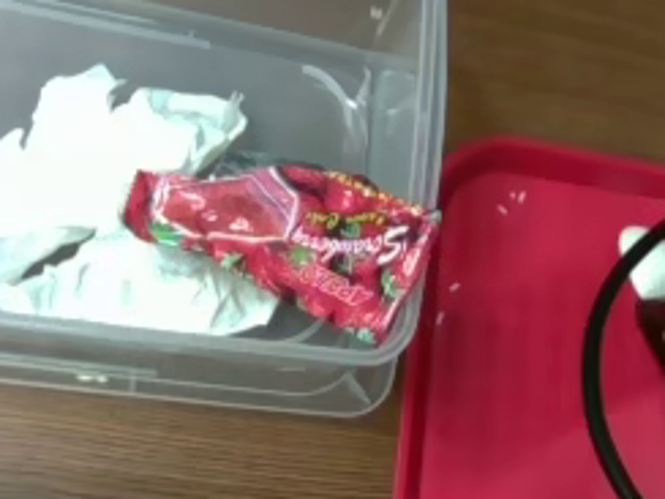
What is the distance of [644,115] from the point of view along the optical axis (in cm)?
49.0

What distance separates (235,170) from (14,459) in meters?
0.159

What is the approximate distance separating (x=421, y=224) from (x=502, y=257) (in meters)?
0.130

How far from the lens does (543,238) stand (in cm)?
45.6

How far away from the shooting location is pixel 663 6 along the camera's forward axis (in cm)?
51.4

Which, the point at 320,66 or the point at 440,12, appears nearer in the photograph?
the point at 440,12

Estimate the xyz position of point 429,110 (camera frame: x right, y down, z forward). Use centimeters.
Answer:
(3.9, -5.5, 35.2)

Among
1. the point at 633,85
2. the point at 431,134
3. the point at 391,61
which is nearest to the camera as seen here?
the point at 431,134

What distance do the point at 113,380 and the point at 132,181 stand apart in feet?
0.299

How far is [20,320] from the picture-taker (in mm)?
369

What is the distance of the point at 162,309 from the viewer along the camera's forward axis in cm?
40.0

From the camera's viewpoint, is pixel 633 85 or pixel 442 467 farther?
pixel 633 85

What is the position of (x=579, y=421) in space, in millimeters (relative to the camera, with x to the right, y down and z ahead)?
(125, 87, 431)

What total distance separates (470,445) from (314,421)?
2.98 inches

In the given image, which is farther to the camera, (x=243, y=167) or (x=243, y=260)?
(x=243, y=167)

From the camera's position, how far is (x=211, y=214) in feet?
1.213

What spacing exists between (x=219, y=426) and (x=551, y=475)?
16.2 cm

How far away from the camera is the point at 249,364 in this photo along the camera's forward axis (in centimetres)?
41.2

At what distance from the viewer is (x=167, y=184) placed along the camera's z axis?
0.378 m

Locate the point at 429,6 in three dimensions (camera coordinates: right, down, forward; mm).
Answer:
(41, -99, 367)

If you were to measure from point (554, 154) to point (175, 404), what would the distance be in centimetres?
22.7

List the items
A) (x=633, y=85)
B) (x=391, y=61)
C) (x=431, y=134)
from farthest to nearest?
1. (x=633, y=85)
2. (x=391, y=61)
3. (x=431, y=134)

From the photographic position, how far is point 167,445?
404 mm
